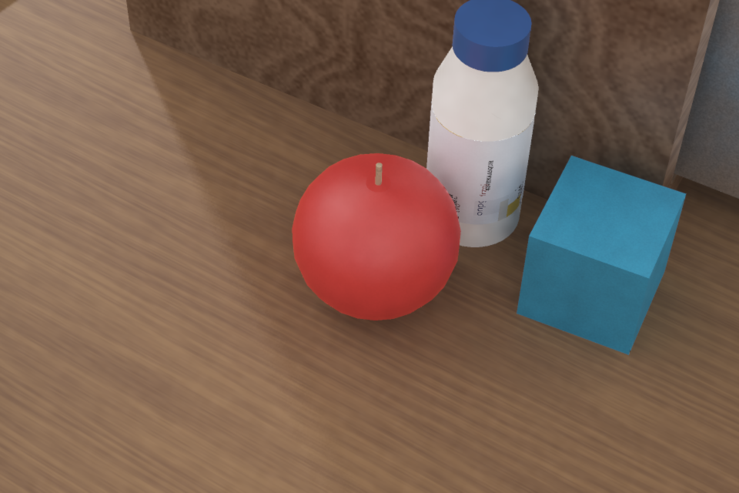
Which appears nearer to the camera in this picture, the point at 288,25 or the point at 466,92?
the point at 466,92

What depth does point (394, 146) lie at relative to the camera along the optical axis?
0.663 meters

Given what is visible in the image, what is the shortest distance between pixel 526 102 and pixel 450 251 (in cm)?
6.7

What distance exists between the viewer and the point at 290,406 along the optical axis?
56.7 centimetres

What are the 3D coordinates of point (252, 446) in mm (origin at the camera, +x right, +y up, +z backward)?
(-46, -78, -554)

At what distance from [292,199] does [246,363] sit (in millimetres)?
92

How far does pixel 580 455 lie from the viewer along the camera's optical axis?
55.5 centimetres

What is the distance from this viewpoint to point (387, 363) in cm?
58.2

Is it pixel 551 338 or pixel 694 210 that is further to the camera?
pixel 694 210

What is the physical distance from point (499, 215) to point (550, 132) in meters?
0.042

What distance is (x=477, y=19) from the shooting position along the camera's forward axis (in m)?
0.555

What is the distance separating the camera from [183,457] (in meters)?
0.550

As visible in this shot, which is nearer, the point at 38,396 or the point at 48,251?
the point at 38,396

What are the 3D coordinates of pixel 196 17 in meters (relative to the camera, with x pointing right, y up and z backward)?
(-0.083, 0.109, -0.680)

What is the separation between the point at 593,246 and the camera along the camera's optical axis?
1.837 feet

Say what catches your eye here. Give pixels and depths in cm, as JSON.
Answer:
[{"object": "block", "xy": [599, 253], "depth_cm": 55.7}]

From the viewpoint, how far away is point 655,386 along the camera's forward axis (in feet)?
1.894

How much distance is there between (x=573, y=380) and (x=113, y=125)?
0.248 m
